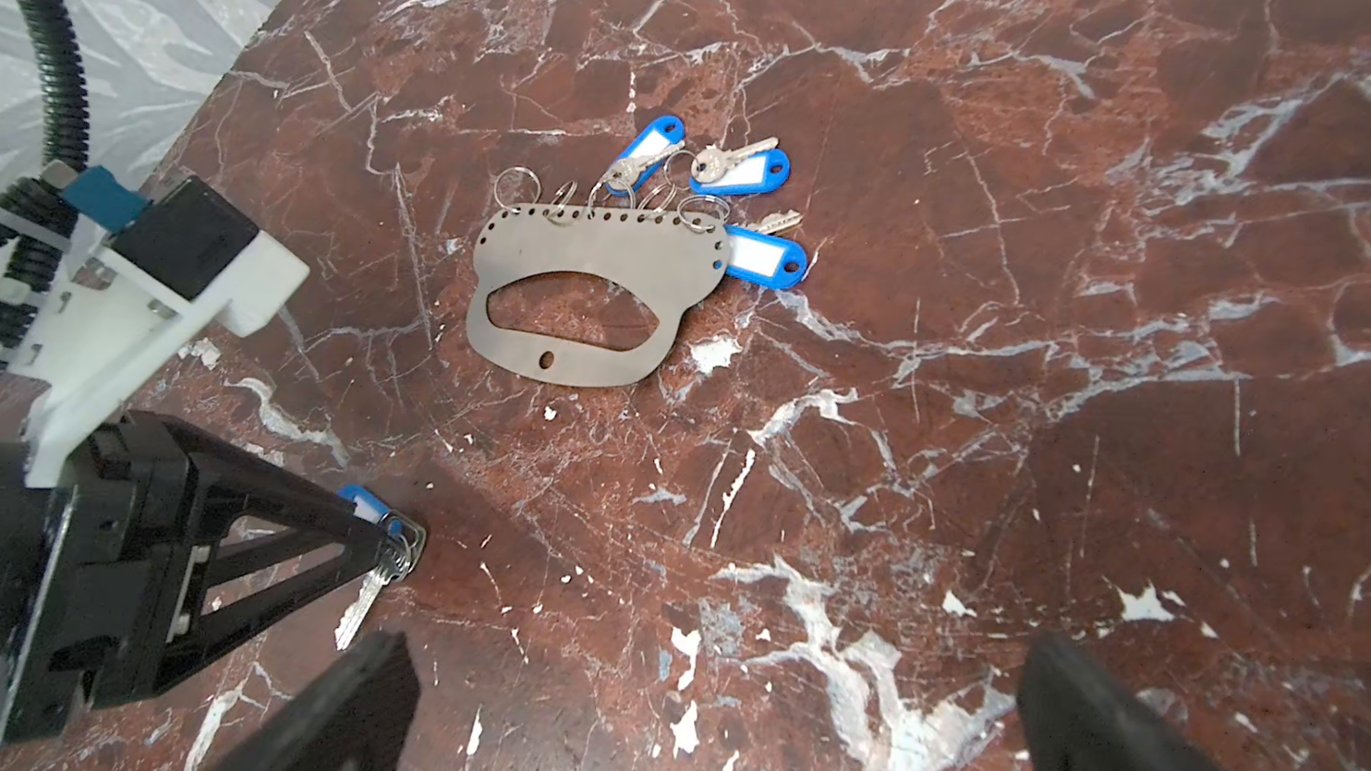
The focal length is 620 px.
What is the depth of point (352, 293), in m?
0.356
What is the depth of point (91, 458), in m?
0.182
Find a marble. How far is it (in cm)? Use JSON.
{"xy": [1163, 38], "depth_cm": 24.2}
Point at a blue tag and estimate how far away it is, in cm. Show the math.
Pixel: (757, 176)
Edges: (700, 193), (790, 163)
Size in the image = √((790 - 700)² + (193 - 163)²) = 95 px
Real size ≈ 4.3 cm
Depth = focal length × real size / size in the image = 620 × 4.3 / 95 = 28.1 cm
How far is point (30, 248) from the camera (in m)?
0.181
